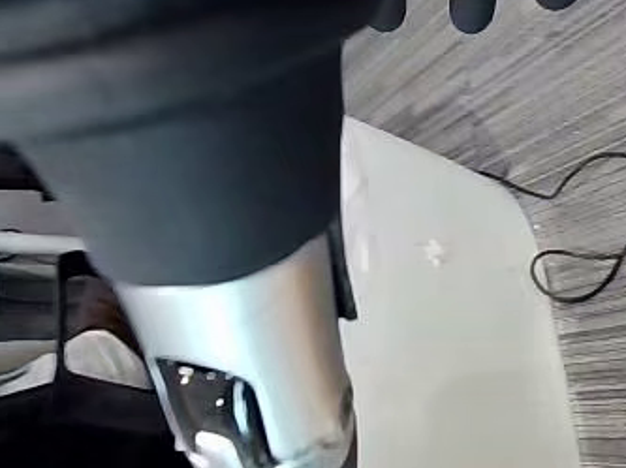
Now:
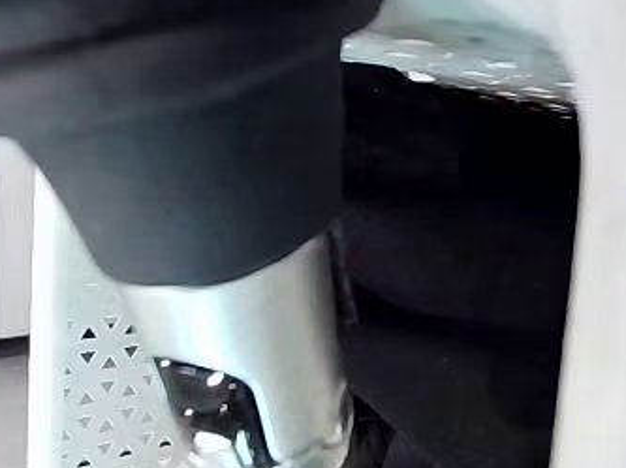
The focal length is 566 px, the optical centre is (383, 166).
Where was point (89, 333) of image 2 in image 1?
out of view
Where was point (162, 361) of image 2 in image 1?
on the gripper
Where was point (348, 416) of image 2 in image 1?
on the gripper
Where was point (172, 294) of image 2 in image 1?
on the gripper
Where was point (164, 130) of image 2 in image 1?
on the gripper
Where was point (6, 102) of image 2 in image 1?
on the gripper
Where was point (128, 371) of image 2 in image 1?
out of view
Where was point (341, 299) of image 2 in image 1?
on the gripper
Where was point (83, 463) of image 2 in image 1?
out of view
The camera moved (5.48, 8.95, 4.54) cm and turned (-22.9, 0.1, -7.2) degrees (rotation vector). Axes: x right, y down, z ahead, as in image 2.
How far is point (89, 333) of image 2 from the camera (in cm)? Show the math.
In image 1: out of view, so can't triangulate
Depth by eye ~ 22.5 cm
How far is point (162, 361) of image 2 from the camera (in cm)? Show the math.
In image 1: it moves with the camera, so can't triangulate
Depth by eye ~ 5.2 cm
